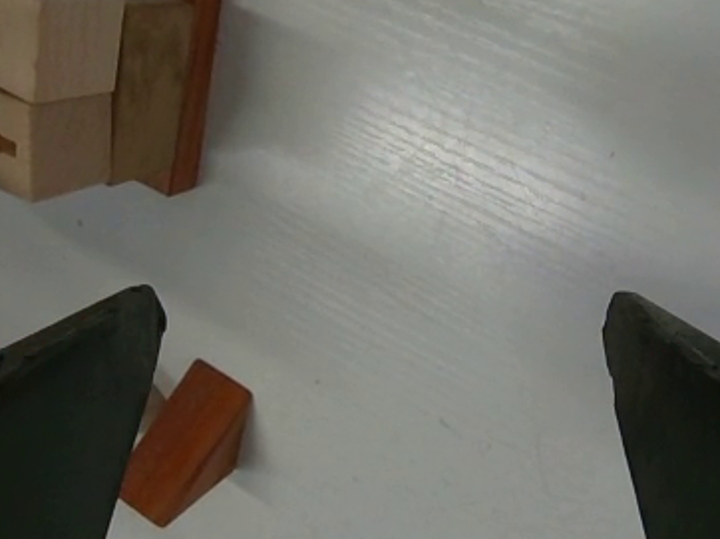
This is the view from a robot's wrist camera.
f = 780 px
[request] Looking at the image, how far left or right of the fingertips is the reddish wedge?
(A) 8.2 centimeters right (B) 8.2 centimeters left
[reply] (B) 8.2 centimeters left
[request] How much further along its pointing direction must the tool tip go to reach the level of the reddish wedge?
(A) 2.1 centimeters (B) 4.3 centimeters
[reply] (B) 4.3 centimeters
